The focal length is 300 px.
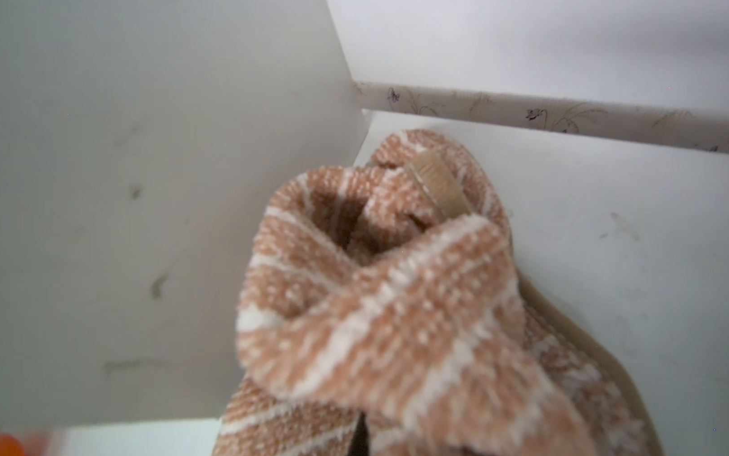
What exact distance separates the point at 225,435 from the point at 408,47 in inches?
4.70

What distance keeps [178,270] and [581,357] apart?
3.83 inches

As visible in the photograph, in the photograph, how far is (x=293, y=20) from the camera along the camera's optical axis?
93 millimetres

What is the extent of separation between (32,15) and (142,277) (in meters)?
0.048

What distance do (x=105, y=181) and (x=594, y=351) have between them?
4.21 inches

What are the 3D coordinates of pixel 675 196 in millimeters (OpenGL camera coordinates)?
(83, 8, -75)

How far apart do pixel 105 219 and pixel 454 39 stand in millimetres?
101

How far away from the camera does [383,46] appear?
0.104 metres

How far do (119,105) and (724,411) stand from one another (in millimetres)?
141

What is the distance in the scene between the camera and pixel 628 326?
68 millimetres

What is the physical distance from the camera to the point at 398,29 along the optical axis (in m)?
0.097

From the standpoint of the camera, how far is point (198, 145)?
79 millimetres

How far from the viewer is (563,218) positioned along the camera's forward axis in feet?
0.268

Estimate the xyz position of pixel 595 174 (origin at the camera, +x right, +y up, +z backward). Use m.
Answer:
(0.068, 0.014, -0.083)

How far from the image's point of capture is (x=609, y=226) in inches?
3.05

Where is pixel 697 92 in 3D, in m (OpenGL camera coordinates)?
(0.091, 0.034, -0.075)

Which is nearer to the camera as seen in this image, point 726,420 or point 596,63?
point 726,420

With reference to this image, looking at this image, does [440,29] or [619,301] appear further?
[440,29]

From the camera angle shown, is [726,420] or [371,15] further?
[371,15]

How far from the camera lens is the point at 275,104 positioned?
95mm

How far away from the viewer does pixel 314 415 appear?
81 millimetres
